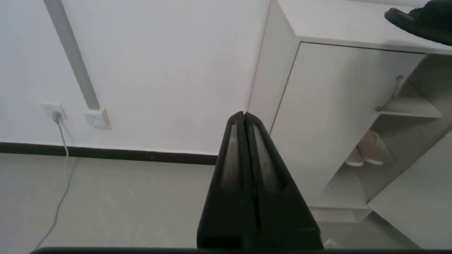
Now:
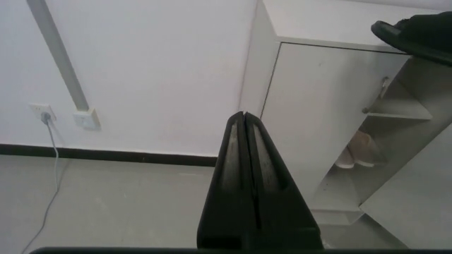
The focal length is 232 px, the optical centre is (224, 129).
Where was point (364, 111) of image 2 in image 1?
[376, 109]
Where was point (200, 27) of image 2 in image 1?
[213, 27]
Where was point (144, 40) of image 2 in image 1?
[157, 40]
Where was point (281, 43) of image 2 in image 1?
[300, 42]
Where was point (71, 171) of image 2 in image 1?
[81, 169]
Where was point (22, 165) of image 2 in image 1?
[32, 163]
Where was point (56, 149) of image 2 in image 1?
[67, 148]
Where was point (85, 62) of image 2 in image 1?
[97, 61]
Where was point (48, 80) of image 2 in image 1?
[60, 79]
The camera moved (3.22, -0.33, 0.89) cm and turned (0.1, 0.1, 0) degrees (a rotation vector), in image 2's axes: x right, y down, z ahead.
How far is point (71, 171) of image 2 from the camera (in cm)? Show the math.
Match in image 1: (81, 169)
Lens distortion: small
With the camera's turn undone = (81, 169) rotated by (-0.1, -0.1, 0) degrees = (80, 169)
Parallax in x = 80 - 71 = 9 px, too small to triangulate
Depth by eye ≈ 96.0 cm
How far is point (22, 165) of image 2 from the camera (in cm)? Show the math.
Match in image 1: (32, 163)
Lens distortion: small
With the camera's turn undone = (32, 163) rotated by (-0.1, -0.1, 0) degrees = (31, 163)
Parallax in x = 31 - 22 = 9 px, too small to triangulate
Depth by eye ≈ 95.8 cm
